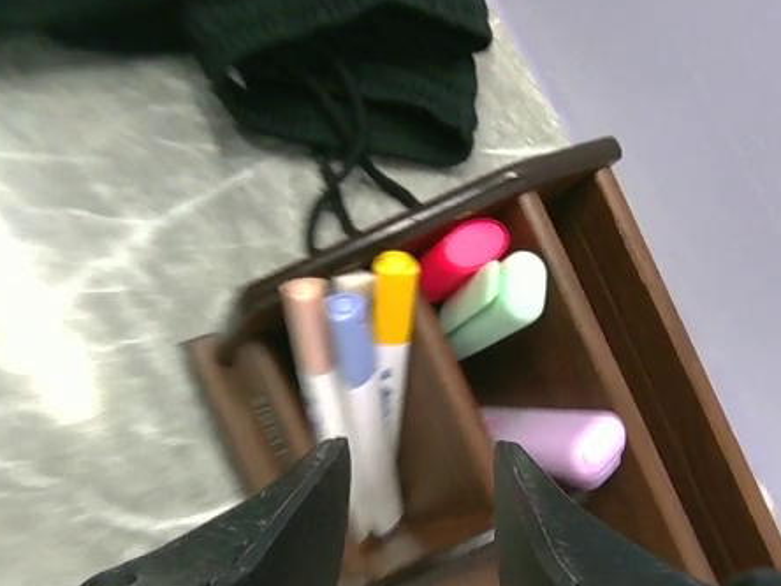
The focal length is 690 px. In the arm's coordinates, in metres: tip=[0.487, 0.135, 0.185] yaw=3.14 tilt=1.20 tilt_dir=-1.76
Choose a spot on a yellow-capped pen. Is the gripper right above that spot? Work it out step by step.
Yellow-capped pen: at (396, 270)
Going straight down, the gripper lands at: (265, 514)
Error right in the picture ≈ 0.011 m
Error up in the picture ≈ 0.066 m
Picture right, in the arm's axes = (cos(yaw), sin(yaw)) = (cos(3.14), sin(3.14)) = (-1.000, 0.002)
Picture up, in the arm's axes = (-sin(yaw), cos(yaw)) = (-0.002, -1.000)
Move = error right * picture right + error up * picture up = 0.011 * (-1.000, 0.002) + 0.066 * (-0.002, -1.000) = (-0.011, -0.066) m
New position = tip + move = (0.487, 0.135) + (-0.011, -0.066) = (0.476, 0.069) m
Distance to move = sqrt((-0.011)^2 + (-0.066)^2) = 0.067 m
Lined up (within 0.02 m)? 0.067 >= 0.02, so no
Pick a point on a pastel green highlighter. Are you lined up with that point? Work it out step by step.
Pastel green highlighter: at (482, 317)
Going straight down, the gripper lands at: (265, 514)
Error right in the picture ≈ 0.041 m
Error up in the picture ≈ 0.055 m
Picture right, in the arm's axes = (cos(yaw), sin(yaw)) = (cos(3.14), sin(3.14)) = (-1.000, 0.002)
Picture up, in the arm's axes = (-sin(yaw), cos(yaw)) = (-0.002, -1.000)
Move = error right * picture right + error up * picture up = 0.041 * (-1.000, 0.002) + 0.055 * (-0.002, -1.000) = (-0.041, -0.055) m
New position = tip + move = (0.487, 0.135) + (-0.041, -0.055) = (0.446, 0.080) m
Distance to move = sqrt((-0.041)^2 + (-0.055)^2) = 0.069 m
Lined up (within 0.02 m)? 0.069 >= 0.02, so no
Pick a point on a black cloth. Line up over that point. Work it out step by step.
Black cloth: at (285, 30)
Going straight down, the gripper lands at: (265, 514)
Error right in the picture ≈ -0.017 m, ignoring height (the point only appears right of the landing spot because of the viewpoint)
Error up in the picture ≈ 0.201 m
Picture right, in the arm's axes = (cos(yaw), sin(yaw)) = (cos(3.14), sin(3.14)) = (-1.000, 0.002)
Picture up, in the arm's axes = (-sin(yaw), cos(yaw)) = (-0.002, -1.000)
Move = error right * picture right + error up * picture up = -0.017 * (-1.000, 0.002) + 0.201 * (-0.002, -1.000) = (0.017, -0.201) m
New position = tip + move = (0.487, 0.135) + (0.017, -0.201) = (0.504, -0.066) m
Distance to move = sqrt(0.017^2 + (-0.201)^2) = 0.202 m
Lined up to begin with (within 0.02 m)? 0.202 >= 0.02, so no
